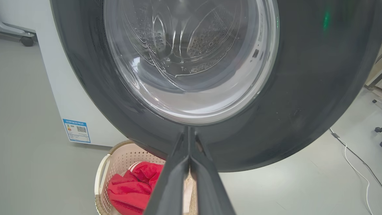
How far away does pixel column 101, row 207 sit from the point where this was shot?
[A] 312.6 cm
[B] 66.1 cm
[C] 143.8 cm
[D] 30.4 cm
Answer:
D
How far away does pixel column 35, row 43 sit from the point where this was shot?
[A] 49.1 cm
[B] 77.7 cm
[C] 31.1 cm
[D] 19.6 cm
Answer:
B
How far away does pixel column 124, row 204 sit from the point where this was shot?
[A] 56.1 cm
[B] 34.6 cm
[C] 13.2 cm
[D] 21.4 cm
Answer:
B
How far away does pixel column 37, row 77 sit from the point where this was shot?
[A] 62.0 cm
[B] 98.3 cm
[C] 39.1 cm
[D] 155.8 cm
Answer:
A
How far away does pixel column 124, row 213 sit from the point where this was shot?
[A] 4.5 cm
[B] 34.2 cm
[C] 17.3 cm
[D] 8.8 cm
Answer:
B
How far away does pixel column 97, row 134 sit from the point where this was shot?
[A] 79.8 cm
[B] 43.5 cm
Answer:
B
